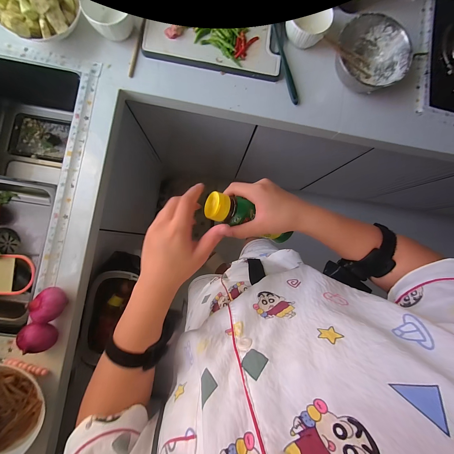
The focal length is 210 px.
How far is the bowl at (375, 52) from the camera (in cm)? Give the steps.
Endpoints: (370, 12), (370, 93)
True size ≈ 22.2 cm
Size in pixels = 93 - 12 = 81 px
Depth = focal length · true size / size in pixels = 210 · 22.2 / 81 = 57.6 cm
